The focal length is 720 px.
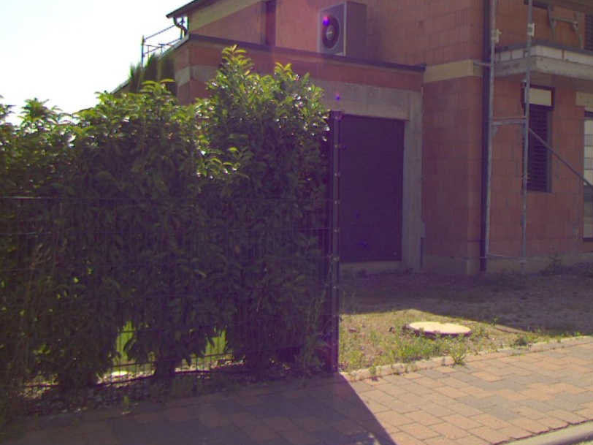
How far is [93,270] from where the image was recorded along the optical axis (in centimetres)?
475

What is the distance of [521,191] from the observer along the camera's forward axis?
11819 mm

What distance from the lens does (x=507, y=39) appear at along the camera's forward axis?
11.4 m

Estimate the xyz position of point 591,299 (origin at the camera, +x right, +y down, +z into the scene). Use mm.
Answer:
(3704, 929, 8836)

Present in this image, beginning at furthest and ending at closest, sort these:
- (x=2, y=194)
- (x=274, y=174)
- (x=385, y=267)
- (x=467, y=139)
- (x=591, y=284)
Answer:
1. (x=385, y=267)
2. (x=467, y=139)
3. (x=591, y=284)
4. (x=274, y=174)
5. (x=2, y=194)

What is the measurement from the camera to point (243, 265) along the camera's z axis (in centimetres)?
514

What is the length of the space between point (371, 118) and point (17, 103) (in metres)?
7.58

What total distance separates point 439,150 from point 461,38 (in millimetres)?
1746

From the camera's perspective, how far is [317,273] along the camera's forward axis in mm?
5504

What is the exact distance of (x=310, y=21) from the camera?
14.8 metres

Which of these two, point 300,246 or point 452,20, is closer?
point 300,246

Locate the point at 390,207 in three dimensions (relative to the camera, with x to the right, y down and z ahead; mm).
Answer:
(1597, -255, 12026)

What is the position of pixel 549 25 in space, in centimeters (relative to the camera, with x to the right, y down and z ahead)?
(438, -326, 1195)

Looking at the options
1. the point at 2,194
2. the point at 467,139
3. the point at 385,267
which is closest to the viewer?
the point at 2,194

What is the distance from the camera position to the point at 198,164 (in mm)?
5133

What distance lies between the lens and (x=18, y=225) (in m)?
4.67

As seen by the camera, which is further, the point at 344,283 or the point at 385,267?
the point at 385,267

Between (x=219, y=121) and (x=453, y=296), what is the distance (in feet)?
16.1

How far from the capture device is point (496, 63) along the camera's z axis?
35.7 feet

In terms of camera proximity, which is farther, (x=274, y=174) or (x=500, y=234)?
(x=500, y=234)

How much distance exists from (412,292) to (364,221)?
2424 millimetres

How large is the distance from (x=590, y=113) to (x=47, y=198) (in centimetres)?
1086

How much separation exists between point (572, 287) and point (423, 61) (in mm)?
4350
